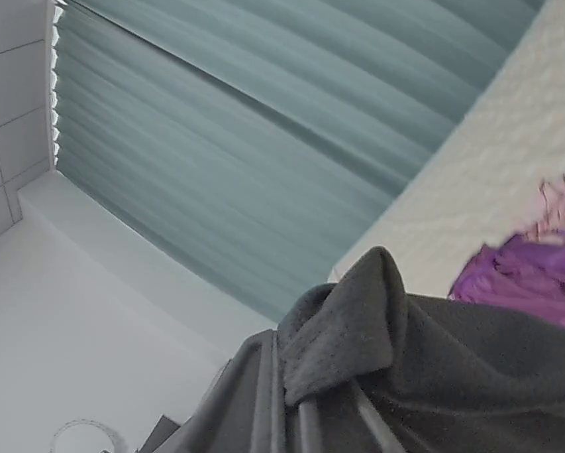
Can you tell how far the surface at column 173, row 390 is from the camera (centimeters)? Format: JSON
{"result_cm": 265.7}
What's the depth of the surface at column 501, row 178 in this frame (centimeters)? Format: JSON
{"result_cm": 68.1}
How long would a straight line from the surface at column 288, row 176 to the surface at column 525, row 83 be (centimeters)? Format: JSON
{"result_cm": 136.4}
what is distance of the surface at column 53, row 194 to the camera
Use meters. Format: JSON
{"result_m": 2.839}
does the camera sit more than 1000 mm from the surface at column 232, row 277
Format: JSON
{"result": true}
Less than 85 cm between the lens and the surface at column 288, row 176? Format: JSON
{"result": false}
